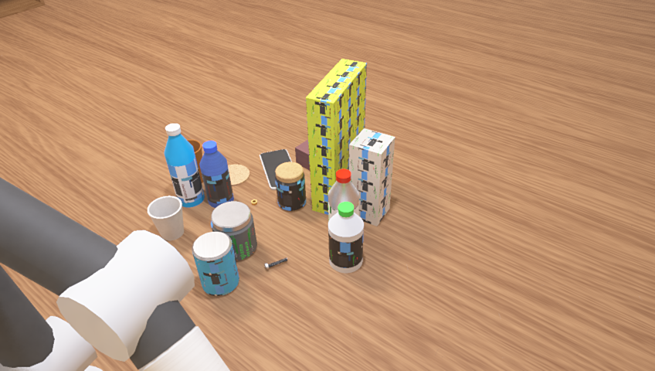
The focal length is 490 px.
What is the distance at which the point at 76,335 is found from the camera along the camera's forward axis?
0.696 m

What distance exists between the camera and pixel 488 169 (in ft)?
4.089

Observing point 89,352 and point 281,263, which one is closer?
point 89,352

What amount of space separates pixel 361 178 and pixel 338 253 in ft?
0.566

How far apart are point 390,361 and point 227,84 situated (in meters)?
1.110

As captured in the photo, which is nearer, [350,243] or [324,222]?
[350,243]

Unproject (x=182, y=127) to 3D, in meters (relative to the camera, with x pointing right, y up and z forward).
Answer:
(-0.423, 0.168, 1.432)

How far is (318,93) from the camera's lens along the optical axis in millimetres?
963

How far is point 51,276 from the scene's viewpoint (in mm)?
486

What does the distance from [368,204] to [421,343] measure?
1.054ft

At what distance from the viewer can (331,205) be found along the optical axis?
98.6cm

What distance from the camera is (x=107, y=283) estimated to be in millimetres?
479

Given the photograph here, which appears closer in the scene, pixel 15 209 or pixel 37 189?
pixel 15 209

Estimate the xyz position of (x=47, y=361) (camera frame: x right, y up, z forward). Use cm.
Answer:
(-38.0, -23.8, 66.4)

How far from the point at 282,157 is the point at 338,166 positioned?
279mm

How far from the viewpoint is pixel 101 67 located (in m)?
1.755

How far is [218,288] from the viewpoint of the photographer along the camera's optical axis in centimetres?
93.6
